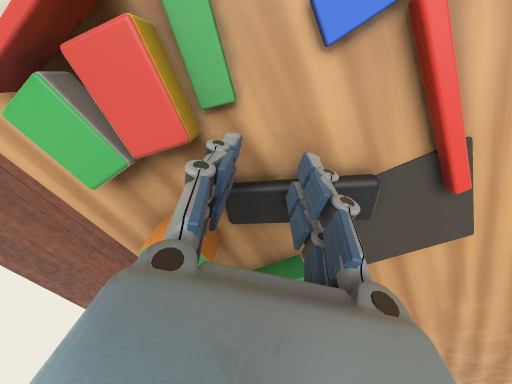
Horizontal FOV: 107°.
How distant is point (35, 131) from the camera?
0.148 meters

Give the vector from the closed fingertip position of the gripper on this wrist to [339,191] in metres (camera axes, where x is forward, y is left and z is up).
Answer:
(0.025, -0.069, -0.009)

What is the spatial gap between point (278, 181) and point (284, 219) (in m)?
0.042

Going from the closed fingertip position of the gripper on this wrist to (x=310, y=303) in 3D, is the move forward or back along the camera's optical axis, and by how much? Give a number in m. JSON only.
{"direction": "back", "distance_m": 0.100}

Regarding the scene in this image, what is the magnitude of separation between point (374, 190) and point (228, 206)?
0.137m

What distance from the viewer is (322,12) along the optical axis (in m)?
0.120

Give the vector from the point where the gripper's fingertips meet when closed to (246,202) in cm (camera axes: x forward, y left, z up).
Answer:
(4.0, 1.7, -1.9)

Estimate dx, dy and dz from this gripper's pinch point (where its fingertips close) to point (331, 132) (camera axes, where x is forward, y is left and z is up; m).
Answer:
(0.018, -0.059, 0.043)

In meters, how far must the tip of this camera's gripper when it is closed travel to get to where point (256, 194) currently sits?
0.036

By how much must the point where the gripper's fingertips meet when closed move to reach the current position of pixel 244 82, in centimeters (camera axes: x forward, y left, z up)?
(0.1, 1.6, 7.7)

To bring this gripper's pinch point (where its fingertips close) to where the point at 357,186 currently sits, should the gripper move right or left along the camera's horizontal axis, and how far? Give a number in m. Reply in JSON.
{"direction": "right", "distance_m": 0.083}

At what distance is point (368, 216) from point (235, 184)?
5.28 inches

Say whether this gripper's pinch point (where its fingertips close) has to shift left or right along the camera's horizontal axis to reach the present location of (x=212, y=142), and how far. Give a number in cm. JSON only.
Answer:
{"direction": "left", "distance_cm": 3.5}

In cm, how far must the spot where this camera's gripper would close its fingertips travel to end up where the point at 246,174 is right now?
4.8

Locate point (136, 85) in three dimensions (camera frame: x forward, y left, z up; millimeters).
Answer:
(127, 80, 71)

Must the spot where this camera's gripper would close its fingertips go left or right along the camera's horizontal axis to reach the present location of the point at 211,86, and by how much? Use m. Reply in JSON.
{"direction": "left", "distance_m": 0.041}

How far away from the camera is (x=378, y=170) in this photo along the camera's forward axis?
18.3 cm

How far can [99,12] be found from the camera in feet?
0.430

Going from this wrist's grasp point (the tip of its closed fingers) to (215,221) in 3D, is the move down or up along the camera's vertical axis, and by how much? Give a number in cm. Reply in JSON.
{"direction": "down", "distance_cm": 2.7}

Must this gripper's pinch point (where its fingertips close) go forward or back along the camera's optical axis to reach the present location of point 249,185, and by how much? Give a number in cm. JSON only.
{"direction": "forward", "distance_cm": 3.5}
